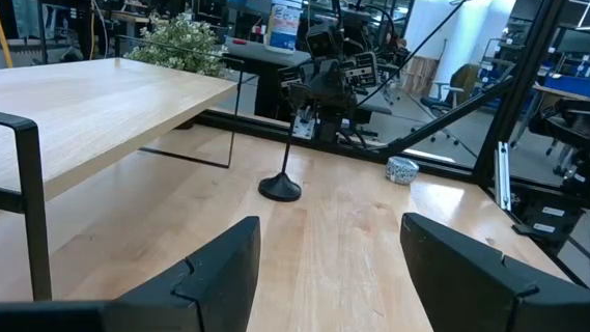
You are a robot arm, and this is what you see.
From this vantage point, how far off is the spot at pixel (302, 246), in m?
It's 0.411 m away.
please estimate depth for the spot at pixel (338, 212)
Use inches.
20.1 in from the camera.
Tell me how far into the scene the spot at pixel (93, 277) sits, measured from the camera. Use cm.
Roughly 30.5 cm.
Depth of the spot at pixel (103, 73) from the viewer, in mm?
Looks like 403 mm.
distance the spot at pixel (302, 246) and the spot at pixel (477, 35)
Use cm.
Roughly 470.2 cm.
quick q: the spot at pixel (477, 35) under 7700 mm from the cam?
yes
